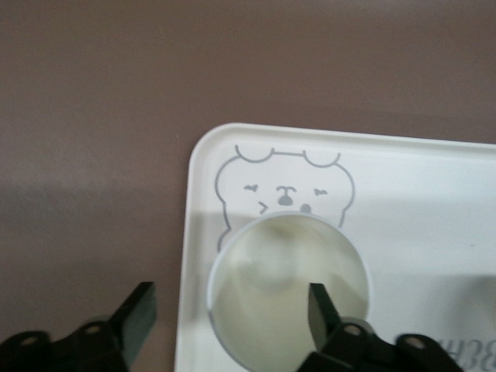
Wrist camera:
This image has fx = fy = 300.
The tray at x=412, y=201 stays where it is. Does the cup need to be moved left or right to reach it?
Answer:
Right
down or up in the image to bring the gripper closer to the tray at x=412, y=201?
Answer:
Up
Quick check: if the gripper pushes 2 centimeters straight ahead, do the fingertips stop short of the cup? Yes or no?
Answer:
Yes
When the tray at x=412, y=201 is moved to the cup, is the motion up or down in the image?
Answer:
Down
